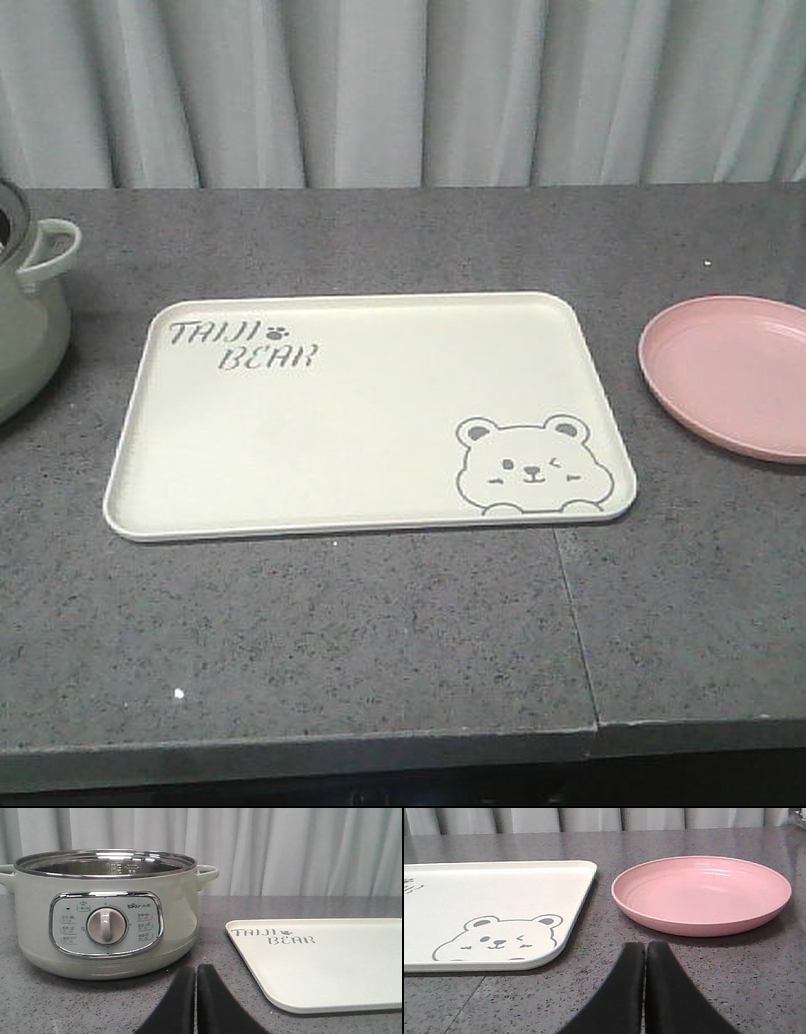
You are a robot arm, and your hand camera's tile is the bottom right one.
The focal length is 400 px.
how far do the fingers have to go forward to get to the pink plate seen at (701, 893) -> 34.2 centimetres more.
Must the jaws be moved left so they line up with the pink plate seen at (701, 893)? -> no
